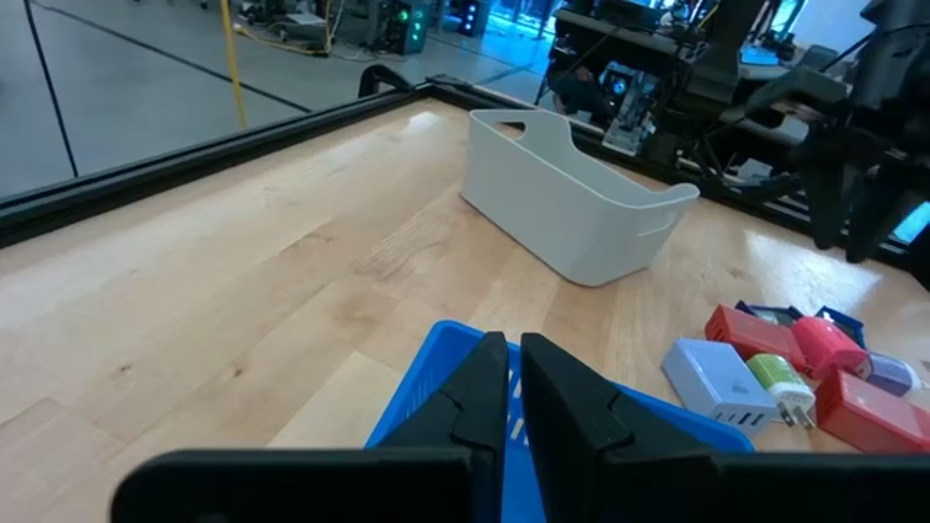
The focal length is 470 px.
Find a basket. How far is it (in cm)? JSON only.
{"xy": [586, 218], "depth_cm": 37.3}
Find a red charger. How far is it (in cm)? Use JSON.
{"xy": [734, 327], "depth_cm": 35.3}
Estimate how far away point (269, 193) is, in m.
0.40
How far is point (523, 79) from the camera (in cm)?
480.9
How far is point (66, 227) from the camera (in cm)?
30.7
